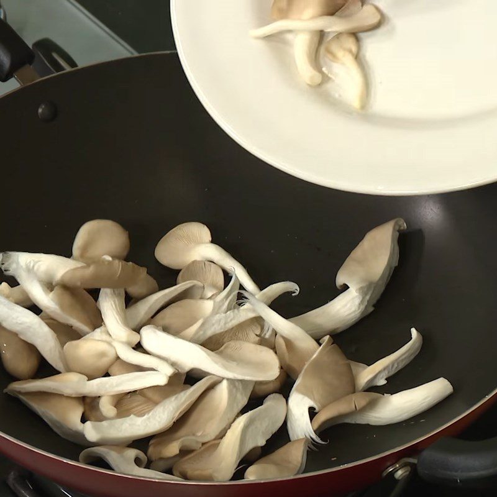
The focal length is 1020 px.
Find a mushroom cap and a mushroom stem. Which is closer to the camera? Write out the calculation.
Mushroom cap: at (103, 275), depth ≈ 57.9 cm
Mushroom stem: at (325, 23), depth ≈ 48.7 cm
Comparison: 48.7 < 57.9
Answer: mushroom stem
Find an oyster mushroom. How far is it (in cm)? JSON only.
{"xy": [89, 386], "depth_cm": 56.0}
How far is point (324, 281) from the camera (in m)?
0.657
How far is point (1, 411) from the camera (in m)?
0.559
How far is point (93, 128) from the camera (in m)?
0.690
